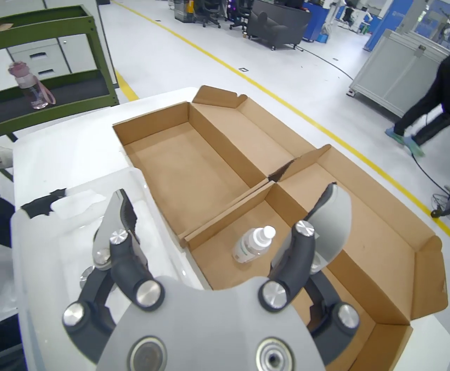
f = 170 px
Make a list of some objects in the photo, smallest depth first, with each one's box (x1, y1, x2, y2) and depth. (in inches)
white plastic bottle: [233, 226, 276, 263], 8.8 in
brown cardboard box: [185, 145, 448, 371], 10.9 in
brown cardboard box: [114, 86, 314, 238], 17.2 in
gray sofa: [246, 0, 311, 50], 98.8 in
black office chair: [194, 0, 221, 28], 126.4 in
black office chair: [227, 0, 251, 32], 129.4 in

